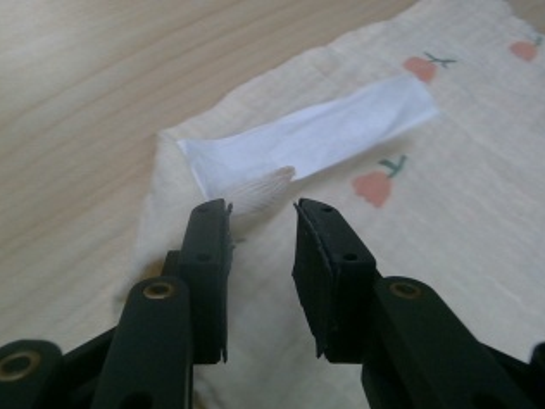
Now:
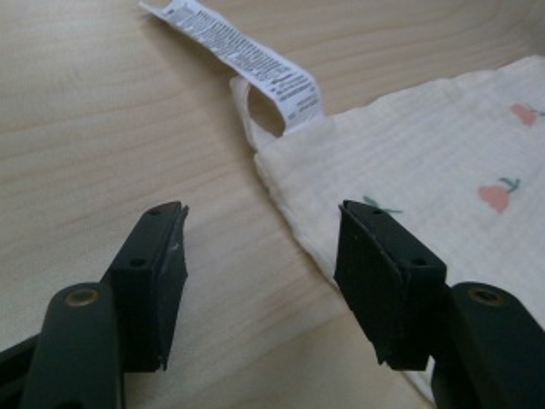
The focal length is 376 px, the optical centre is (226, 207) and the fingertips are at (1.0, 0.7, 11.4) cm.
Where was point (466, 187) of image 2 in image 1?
[338, 182]
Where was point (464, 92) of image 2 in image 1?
[343, 58]
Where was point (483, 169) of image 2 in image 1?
[360, 155]
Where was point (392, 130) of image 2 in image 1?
[242, 133]
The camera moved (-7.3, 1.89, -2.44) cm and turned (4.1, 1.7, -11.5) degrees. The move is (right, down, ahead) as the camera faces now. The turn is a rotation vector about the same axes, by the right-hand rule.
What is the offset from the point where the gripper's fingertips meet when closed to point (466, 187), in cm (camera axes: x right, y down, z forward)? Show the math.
Match in image 1: (338, 182)
Lens distortion: small
Without the rotation = (338, 182) rotated by (-4.1, -1.7, 11.5) degrees = (326, 230)
Shift in x = 326 − 466 = -140 px
Pixels from centre = 326 − 226 = 100 px
Depth = (focal length × move right − pixels from centre × move ahead) ÷ shift = (376 × (-7.3) − 100 × (-2.44)) ÷ (-140) = (-2744.8 − (-244)) ÷ (-140) = -2500.8 ÷ (-140) = 17.9 cm
Right of the camera ≈ 11.6 cm
Down from the camera ≈ -1.0 cm
Offset = (right, down, depth) − fingertips = (11.6, -1.0, 17.9) − (1.0, 0.7, 11.4) = (10.6, -1.7, 6.5) cm
Would closing now pinch that exact spot? no
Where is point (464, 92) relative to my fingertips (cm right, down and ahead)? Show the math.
Match in image 1: (343, 58)
Lens distortion: small
Without the rotation = (343, 58) rotated by (-4.1, -1.7, 11.5) degrees = (352, 113)
Shift in x = 352 − 464 = -112 px
Pixels from centre = 352 − 226 = 126 px
Depth = (focal length × move right − pixels from centre × move ahead) ÷ shift = (376 × (-7.3) − 126 × (-2.44)) ÷ (-112) = (-2744.8 − (-307.44)) ÷ (-112) = -2437.36 ÷ (-112) = 21.8 cm
Right of the camera ≈ 14.0 cm
Down from the camera ≈ -6.7 cm
Offset = (right, down, depth) − fingertips = (14.0, -6.7, 21.8) − (1.0, 0.7, 11.4) = (13.0, -7.4, 10.4) cm
Would closing now pinch that exact spot? no
